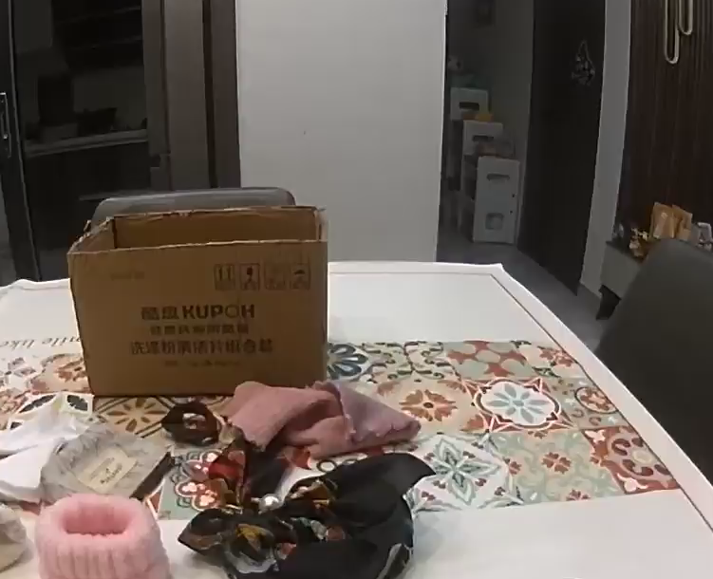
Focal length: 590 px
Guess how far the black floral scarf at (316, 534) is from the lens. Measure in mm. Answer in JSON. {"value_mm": 343}
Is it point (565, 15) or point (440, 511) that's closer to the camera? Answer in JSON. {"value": "point (440, 511)"}
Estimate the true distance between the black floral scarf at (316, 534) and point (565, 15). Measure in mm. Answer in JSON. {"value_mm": 3587}
